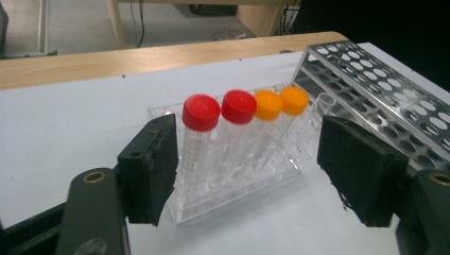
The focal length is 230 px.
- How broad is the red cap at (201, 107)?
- Around 20 mm across.
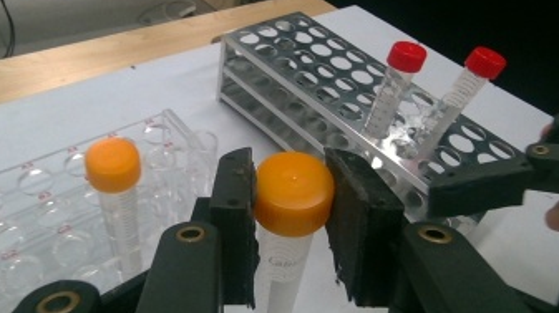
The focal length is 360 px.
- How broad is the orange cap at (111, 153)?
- Around 19 mm across.
